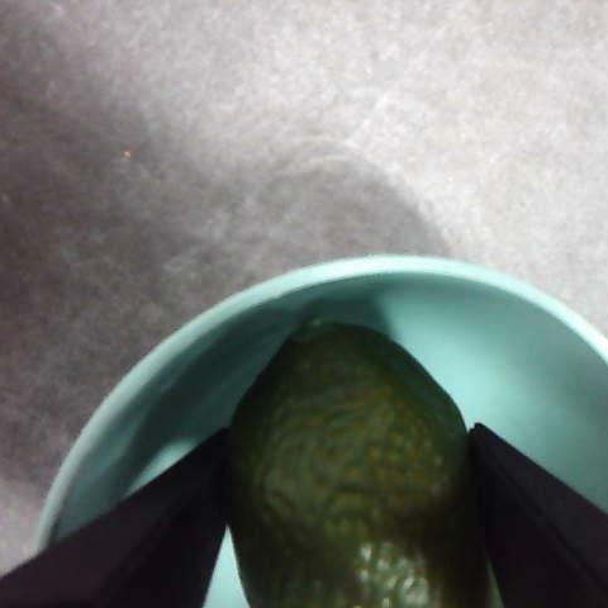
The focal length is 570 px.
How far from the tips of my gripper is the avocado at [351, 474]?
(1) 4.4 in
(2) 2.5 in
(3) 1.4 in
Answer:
(3)
